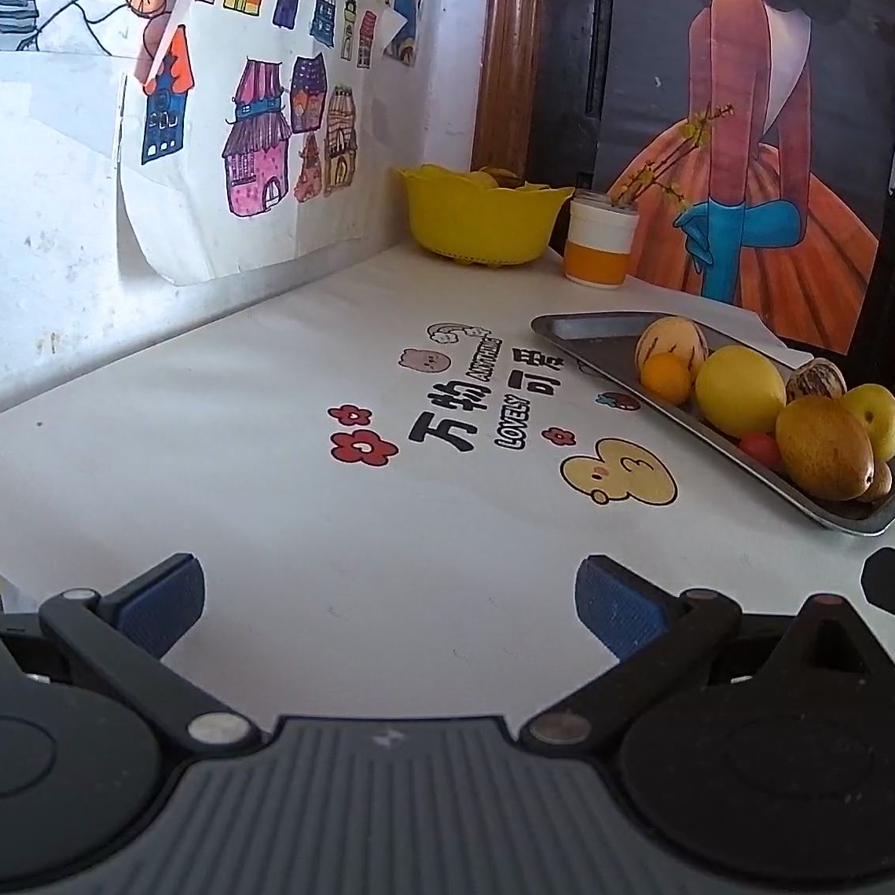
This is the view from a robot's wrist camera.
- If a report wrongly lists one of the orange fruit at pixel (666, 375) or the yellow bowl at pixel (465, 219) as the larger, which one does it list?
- The orange fruit
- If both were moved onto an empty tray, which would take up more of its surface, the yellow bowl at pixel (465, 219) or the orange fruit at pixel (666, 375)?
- The yellow bowl
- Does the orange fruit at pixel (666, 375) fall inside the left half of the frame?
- No
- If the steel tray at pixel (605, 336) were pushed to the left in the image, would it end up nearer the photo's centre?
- Yes
